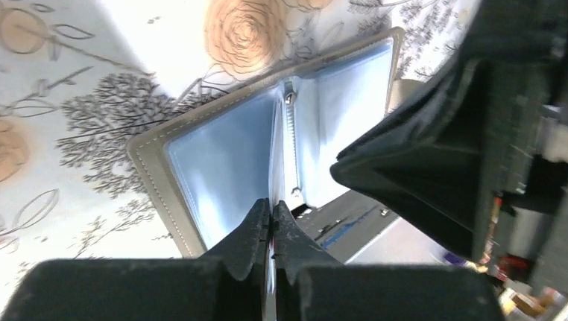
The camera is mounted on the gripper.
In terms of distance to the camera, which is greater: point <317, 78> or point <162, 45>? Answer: Point <317, 78>
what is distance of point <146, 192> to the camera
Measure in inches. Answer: 5.8 inches
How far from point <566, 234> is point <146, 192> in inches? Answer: 6.0 inches
